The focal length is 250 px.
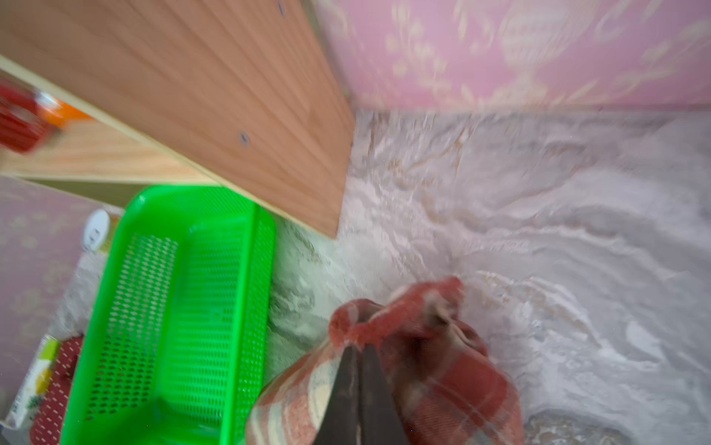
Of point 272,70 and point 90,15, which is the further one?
point 272,70

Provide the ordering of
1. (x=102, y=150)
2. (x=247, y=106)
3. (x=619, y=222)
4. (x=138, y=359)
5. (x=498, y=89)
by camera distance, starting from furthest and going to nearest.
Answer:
(x=138, y=359)
(x=498, y=89)
(x=619, y=222)
(x=102, y=150)
(x=247, y=106)

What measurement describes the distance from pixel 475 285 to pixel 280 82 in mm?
306

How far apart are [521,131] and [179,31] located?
387mm

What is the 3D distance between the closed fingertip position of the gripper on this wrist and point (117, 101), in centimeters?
16.2

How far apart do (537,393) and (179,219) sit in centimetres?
56.7

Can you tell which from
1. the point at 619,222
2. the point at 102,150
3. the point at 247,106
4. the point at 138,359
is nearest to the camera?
the point at 247,106

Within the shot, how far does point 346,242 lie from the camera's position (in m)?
0.38

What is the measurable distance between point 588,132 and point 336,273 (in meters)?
0.38

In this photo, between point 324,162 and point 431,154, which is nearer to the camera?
point 324,162

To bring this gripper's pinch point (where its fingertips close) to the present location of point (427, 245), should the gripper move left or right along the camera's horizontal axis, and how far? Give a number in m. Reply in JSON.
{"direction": "right", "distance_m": 0.098}

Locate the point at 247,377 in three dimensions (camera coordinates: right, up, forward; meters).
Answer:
(-0.136, -0.187, 0.315)

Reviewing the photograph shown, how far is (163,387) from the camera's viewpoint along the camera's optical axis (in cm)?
40.0

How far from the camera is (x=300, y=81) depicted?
0.27 metres

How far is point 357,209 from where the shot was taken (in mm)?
388

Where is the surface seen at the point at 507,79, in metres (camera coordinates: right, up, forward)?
(0.199, 0.170, 0.327)

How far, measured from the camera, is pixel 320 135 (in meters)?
0.32

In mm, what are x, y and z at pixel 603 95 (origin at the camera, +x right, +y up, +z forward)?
(315, 146, 316)

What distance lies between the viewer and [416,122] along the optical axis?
39.8 cm

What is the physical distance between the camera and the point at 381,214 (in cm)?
37.3

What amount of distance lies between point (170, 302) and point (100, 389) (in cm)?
12.7

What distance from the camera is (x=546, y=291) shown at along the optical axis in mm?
286

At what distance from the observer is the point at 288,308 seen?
1.241 ft

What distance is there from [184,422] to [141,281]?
21.3 cm

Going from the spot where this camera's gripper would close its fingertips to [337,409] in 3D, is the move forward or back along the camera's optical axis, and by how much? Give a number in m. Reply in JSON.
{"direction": "back", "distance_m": 0.031}

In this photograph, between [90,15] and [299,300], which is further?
[299,300]

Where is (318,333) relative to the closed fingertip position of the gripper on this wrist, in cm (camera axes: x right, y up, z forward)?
(-5.3, -10.1, 25.8)
